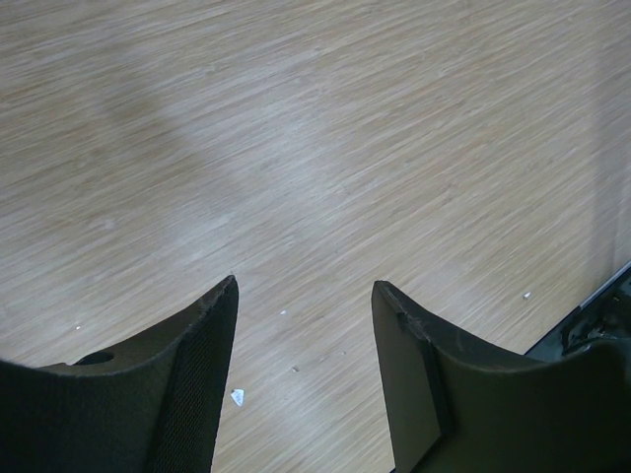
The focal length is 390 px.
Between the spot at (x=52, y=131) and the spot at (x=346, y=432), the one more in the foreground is the spot at (x=52, y=131).
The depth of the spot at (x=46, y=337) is twenty-one centimetres.
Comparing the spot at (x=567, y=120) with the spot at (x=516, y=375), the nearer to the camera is the spot at (x=516, y=375).
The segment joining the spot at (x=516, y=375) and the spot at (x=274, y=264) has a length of twenty-two centimetres.
